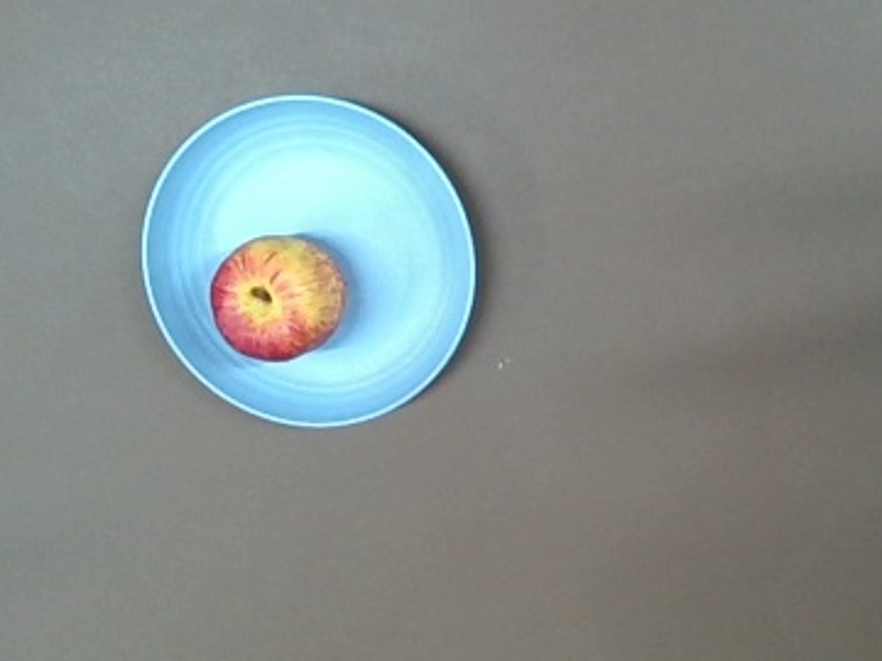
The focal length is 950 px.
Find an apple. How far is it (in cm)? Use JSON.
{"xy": [278, 292], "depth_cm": 52.9}
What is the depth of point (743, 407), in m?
0.614
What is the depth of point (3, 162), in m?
0.572
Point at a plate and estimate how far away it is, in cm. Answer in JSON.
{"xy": [314, 167], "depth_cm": 57.0}
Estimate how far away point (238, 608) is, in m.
0.646
